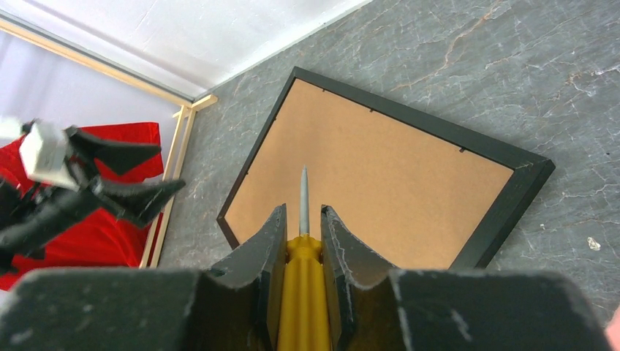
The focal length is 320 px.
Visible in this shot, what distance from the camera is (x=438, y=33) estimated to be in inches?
15.92

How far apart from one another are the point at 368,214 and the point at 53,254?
811mm

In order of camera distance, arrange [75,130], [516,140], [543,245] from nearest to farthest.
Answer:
1. [543,245]
2. [516,140]
3. [75,130]

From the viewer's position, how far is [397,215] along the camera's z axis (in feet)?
1.165

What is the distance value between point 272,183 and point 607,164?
421 millimetres

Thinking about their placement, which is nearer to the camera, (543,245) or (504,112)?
(543,245)

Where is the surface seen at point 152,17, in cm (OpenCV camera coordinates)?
(-34.7, -35.3, 69.7)

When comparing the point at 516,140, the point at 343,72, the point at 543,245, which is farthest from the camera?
the point at 343,72

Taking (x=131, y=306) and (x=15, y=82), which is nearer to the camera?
(x=131, y=306)

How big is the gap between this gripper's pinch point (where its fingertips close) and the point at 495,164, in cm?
23.1

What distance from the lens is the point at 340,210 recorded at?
41.8 centimetres

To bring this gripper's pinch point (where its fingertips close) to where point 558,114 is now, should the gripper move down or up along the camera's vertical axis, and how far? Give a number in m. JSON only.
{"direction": "up", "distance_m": 0.073}

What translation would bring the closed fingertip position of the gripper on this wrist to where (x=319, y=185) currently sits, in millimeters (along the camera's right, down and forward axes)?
(17, -4, 310)

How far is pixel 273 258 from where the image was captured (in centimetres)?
8.5

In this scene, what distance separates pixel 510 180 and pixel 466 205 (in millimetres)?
43

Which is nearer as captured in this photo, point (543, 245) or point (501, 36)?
point (543, 245)

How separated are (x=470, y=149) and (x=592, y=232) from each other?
116 millimetres

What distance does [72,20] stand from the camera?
2.483 feet

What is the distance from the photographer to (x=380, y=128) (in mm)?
408

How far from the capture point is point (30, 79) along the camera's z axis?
79.6 cm

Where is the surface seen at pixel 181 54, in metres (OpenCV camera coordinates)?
(-0.331, -0.319, 0.821)

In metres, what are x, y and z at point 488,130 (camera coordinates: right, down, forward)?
(0.186, -0.048, 0.326)

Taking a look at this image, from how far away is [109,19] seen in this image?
73.0cm

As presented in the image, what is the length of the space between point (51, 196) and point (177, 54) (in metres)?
0.561

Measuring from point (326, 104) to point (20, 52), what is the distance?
825mm

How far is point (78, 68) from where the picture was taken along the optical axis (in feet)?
2.833

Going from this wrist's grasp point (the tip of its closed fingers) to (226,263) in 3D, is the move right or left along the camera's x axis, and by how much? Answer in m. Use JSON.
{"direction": "left", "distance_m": 0.020}
